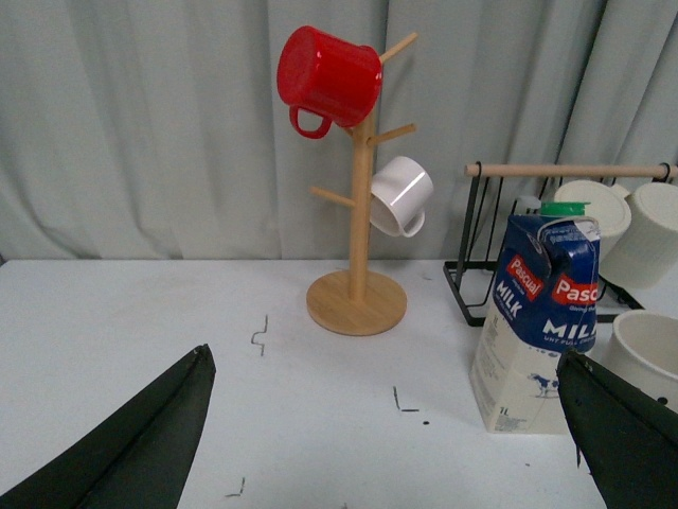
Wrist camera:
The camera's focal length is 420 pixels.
To grasp the milk, the gripper must open about 3.5 inches.
From where the picture was taken, the milk is about 12.0 inches away.
